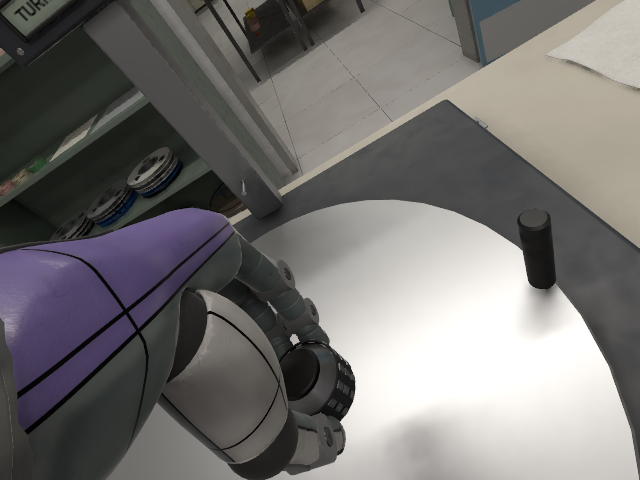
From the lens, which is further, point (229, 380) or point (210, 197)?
point (210, 197)

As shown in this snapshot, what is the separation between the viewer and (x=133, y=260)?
75 millimetres

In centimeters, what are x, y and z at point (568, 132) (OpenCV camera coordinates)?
(25.5, -11.0, 37.3)

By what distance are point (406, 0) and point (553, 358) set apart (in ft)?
12.123

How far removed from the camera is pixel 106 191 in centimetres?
208.8

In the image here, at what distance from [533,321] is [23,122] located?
7.531 feet

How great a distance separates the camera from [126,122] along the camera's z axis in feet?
6.128

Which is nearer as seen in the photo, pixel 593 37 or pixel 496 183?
pixel 496 183

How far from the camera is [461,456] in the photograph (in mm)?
202

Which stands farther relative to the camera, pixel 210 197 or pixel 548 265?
pixel 210 197

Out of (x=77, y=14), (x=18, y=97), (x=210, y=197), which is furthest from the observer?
(x=210, y=197)

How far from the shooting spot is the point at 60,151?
1.627 metres

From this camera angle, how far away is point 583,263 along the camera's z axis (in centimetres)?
24.9

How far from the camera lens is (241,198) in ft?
1.459

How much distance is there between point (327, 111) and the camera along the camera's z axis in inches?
101.67

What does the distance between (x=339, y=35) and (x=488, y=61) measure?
1893 millimetres

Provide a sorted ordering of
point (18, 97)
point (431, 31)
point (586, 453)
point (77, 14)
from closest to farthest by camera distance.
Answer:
point (586, 453) < point (77, 14) < point (18, 97) < point (431, 31)

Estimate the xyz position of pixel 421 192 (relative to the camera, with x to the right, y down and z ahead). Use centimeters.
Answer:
(10.2, -4.8, 36.4)

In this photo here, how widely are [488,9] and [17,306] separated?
7.381 feet

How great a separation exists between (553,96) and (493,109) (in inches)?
2.46

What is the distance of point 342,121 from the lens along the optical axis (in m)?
2.391

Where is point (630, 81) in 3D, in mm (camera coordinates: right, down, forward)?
(318, -162, 372)

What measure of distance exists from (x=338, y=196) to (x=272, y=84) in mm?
3410
